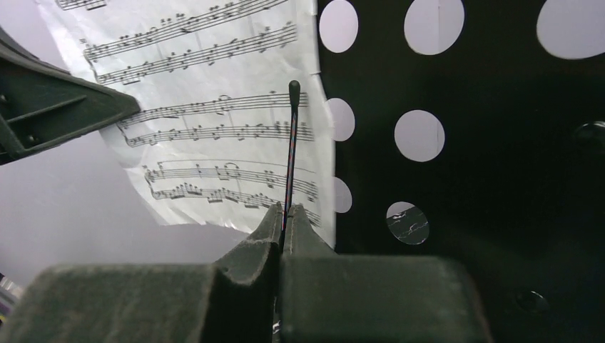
Question: Report fingertip-to-white sheet @ column 214, row 114 range. Answer in m. Roughly is fine.
Answer: 0.10

